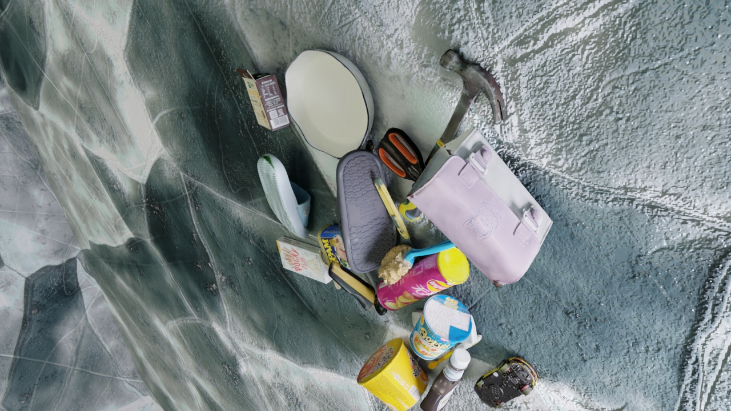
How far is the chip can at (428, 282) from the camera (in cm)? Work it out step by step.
Edge pixels: (377, 297), (468, 260)
Actual size parallel to the image plane ≈ 18.9 cm
Size in pixels = √((468 − 377)² + (297 − 260)²) = 98 px
Focal length ≈ 520 px
Depth = focal length × actual size ÷ size in pixels = 520 × 18.9 ÷ 98 = 100.3 cm
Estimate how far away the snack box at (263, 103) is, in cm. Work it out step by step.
Edge pixels: (247, 70), (272, 131)
Actual size parallel to the image plane ≈ 13.2 cm
Size in pixels = √((272 − 247)² + (131 − 70)²) = 66 px
Depth = focal length × actual size ÷ size in pixels = 520 × 13.2 ÷ 66 = 104.0 cm
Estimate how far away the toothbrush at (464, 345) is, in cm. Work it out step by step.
Edge pixels: (427, 366), (481, 334)
Actual size parallel to the image plane ≈ 13.0 cm
Size in pixels = √((481 − 427)² + (366 − 334)²) = 63 px
Depth = focal length × actual size ÷ size in pixels = 520 × 13.0 ÷ 63 = 107.3 cm
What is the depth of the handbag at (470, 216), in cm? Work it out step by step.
Edge pixels: (434, 154), (536, 256)
Actual size parallel to the image plane ≈ 21.2 cm
Size in pixels = √((536 − 434)² + (256 − 154)²) = 144 px
Depth = focal length × actual size ÷ size in pixels = 520 × 21.2 ÷ 144 = 76.6 cm
